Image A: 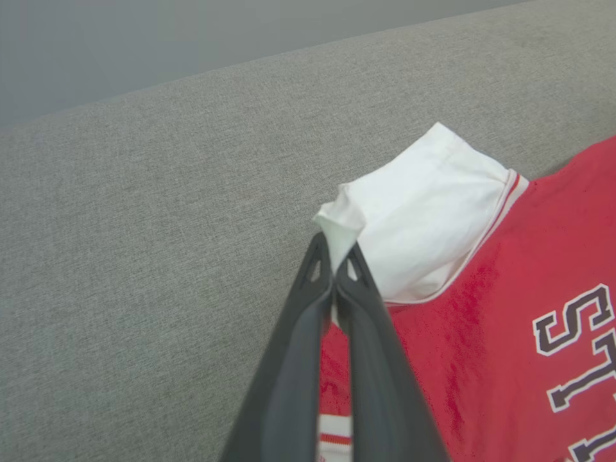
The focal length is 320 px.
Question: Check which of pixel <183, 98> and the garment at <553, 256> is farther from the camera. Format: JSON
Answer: {"result": "pixel <183, 98>"}

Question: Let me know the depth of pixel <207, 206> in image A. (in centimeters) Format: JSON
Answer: {"result_cm": 21.4}

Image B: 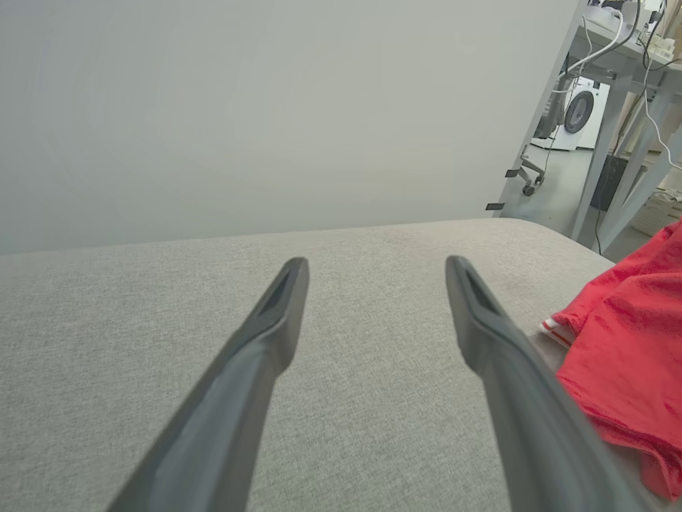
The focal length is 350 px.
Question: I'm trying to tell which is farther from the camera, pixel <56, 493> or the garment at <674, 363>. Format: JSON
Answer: {"result": "garment at <674, 363>"}

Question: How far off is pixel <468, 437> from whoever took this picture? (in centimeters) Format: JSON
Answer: {"result_cm": 22.3}

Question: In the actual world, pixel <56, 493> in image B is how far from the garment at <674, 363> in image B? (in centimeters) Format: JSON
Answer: {"result_cm": 42.0}

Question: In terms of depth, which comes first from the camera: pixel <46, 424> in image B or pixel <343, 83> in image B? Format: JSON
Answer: {"result": "pixel <46, 424> in image B"}

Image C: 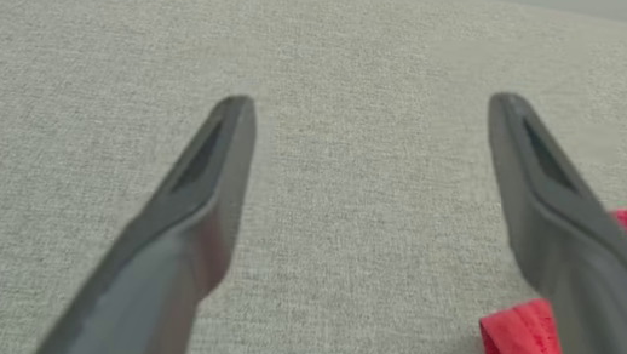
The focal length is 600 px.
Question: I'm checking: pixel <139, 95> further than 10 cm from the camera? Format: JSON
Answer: {"result": true}

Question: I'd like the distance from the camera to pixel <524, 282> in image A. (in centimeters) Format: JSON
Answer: {"result_cm": 19.7}

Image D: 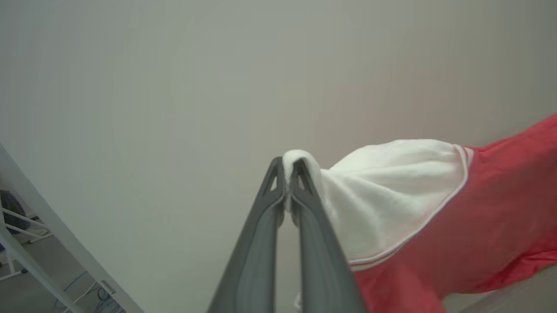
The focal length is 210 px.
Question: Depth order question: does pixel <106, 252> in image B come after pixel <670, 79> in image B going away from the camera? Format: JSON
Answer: {"result": false}

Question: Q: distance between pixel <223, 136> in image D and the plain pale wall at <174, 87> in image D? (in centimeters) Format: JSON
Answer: {"result_cm": 10.9}

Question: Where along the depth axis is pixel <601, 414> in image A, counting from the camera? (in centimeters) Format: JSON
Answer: {"result_cm": 17.3}

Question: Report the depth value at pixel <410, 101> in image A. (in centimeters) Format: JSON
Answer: {"result_cm": 25.8}

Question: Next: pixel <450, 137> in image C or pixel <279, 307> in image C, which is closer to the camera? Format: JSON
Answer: {"result": "pixel <279, 307> in image C"}

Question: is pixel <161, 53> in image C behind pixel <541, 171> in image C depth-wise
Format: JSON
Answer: {"result": true}

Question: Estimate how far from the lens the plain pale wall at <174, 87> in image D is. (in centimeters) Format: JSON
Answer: {"result_cm": 33.8}

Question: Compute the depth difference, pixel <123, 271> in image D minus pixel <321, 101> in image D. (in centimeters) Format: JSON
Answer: {"result_cm": 7.8}

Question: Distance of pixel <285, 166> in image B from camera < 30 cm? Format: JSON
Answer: {"result": false}

